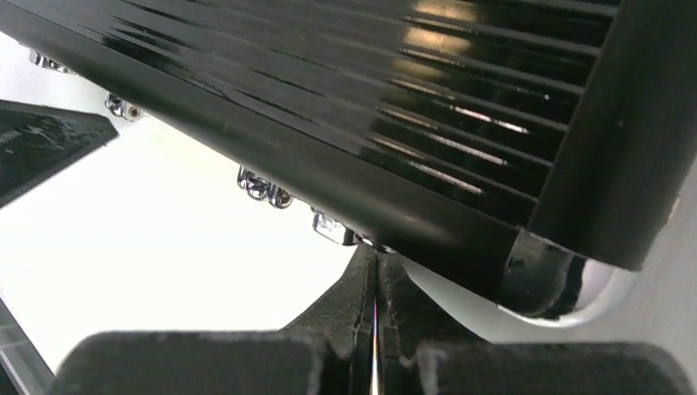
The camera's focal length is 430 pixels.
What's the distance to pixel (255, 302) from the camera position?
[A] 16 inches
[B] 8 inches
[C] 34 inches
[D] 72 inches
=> B
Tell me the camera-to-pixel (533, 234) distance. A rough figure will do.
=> 2 inches
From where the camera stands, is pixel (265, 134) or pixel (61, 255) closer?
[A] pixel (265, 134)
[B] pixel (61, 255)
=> A
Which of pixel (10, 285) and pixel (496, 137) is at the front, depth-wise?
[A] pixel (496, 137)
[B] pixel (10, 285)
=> A
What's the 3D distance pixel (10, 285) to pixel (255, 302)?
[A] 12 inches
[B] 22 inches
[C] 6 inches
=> A
